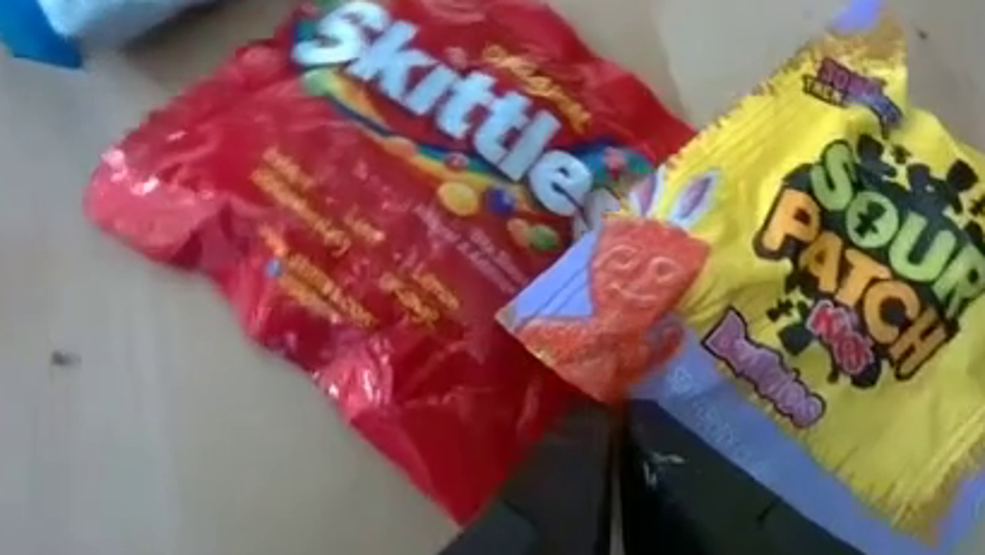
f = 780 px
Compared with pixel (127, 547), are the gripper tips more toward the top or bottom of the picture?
Top.
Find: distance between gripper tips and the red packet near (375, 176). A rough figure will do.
Approx. 0.05 m.
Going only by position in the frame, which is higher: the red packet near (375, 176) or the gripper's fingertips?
The red packet near (375, 176).
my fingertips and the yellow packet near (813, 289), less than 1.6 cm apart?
No.
